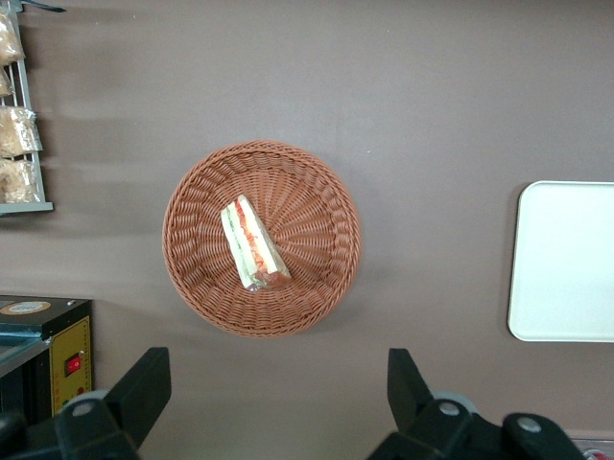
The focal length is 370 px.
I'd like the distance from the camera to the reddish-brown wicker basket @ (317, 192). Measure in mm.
577 mm
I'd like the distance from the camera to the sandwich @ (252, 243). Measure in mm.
507 mm
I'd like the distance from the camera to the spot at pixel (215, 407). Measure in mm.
636 mm
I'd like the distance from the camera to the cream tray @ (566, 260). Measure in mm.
602 mm
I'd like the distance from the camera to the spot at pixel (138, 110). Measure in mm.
575 mm
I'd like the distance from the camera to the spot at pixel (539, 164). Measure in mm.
586 mm
